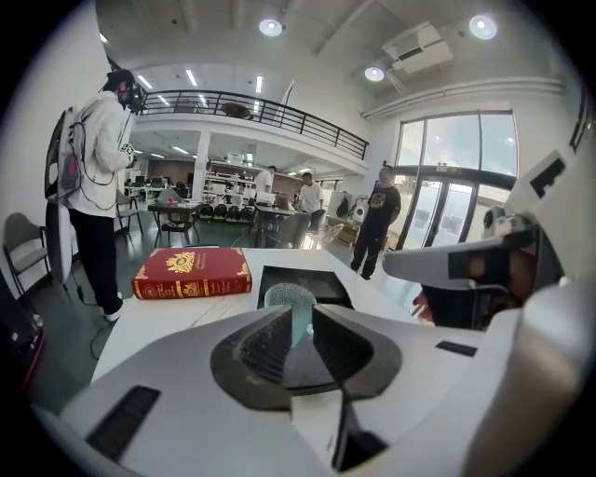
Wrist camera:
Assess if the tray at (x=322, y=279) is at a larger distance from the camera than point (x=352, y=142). no
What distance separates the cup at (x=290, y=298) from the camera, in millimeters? 204
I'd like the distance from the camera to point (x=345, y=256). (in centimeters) 275.9
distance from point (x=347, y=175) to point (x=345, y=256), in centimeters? 373.3
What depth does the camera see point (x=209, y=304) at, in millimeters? 256
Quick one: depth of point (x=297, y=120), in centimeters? 338.5
